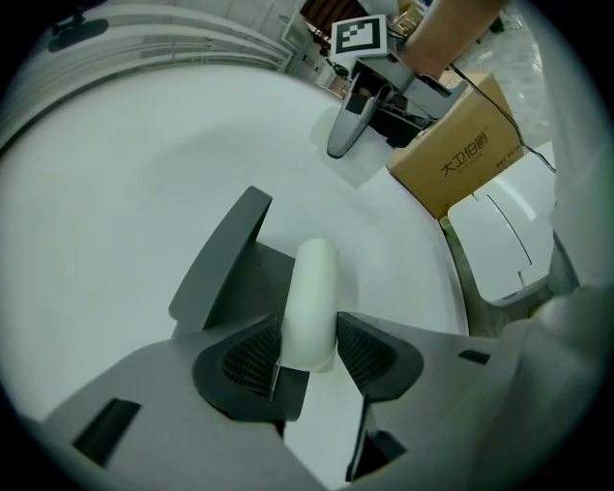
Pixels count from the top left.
(1) From the camera, how far is the spot at x=407, y=261? Round it.
Solution: approx. 36 cm
(2) Which is further into the scene, the spot at x=405, y=288 or the spot at x=439, y=271?
Solution: the spot at x=439, y=271
(3) What's the distance from my viewpoint to the spot at x=275, y=256? Round it.
Solution: approx. 18 cm
(4) Looking at this photo, what's the depth of the spot at x=350, y=156? Round it.
Solution: approx. 18 cm
(5) Is the spot at x=191, y=216 or is the spot at x=222, y=155 the farther one from the camera?
Solution: the spot at x=222, y=155
(6) So how far is the spot at x=439, y=271 from the spot at x=222, y=155? Round it.
Solution: approx. 81 cm
(7) how far the spot at x=350, y=156 from the spot at x=405, y=288
Round it.
Solution: approx. 31 cm
